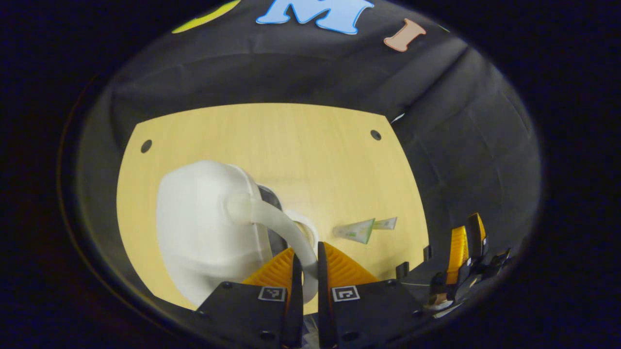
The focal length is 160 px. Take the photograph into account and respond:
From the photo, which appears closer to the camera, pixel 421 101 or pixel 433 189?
pixel 421 101

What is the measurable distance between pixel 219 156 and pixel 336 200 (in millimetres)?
404

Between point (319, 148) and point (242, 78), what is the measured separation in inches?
21.51

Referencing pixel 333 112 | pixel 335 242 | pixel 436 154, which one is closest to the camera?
pixel 335 242

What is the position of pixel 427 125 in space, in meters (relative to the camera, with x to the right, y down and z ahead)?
(0.772, -0.391, 0.762)

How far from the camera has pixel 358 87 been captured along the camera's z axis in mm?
710

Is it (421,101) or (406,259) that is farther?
(421,101)

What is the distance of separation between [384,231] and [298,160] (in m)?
0.421

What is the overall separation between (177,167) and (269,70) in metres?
0.596

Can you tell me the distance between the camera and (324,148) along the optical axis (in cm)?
54.4

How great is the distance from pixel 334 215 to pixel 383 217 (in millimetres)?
204

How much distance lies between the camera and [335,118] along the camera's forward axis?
0.617 metres

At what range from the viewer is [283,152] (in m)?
0.492

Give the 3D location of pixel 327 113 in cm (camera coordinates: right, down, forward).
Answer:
(7.2, -31.3, 61.4)

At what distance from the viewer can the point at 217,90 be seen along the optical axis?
1.825 ft

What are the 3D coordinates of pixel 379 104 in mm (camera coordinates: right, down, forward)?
(428, -514, 800)

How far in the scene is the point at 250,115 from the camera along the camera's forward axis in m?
0.497

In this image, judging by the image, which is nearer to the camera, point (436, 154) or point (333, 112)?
point (333, 112)

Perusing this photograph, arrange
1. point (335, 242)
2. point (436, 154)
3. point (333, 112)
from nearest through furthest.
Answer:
point (335, 242)
point (333, 112)
point (436, 154)

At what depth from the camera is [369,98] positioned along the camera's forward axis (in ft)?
2.564

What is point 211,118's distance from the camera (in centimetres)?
43.8

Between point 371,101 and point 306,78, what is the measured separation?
42.8 cm

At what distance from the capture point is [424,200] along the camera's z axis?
0.967 metres
